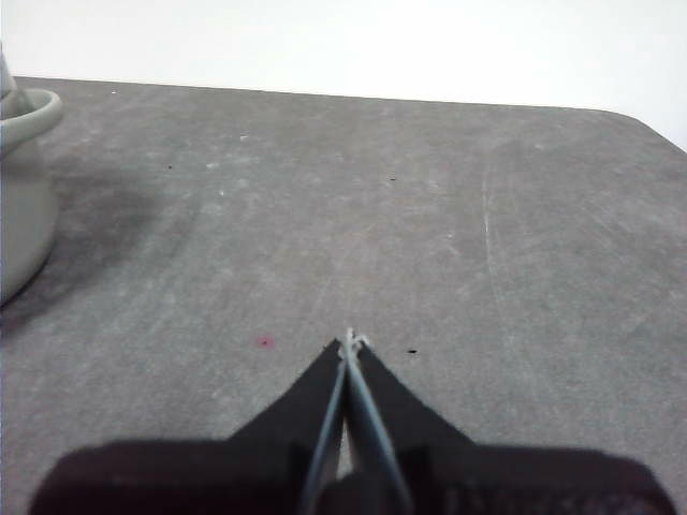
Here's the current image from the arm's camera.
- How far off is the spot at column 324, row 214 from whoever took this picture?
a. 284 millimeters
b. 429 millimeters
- b.
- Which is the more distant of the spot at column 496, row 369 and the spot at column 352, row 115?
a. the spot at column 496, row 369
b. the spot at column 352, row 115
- b.
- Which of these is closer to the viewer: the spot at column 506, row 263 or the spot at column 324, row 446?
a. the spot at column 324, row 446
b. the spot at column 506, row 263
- a.
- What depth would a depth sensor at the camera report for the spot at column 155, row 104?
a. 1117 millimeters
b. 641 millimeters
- b.
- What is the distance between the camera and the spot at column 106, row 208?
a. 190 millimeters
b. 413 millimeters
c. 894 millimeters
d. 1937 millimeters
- b.
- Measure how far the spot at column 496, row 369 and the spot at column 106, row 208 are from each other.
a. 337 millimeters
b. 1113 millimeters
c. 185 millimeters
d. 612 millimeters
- a.
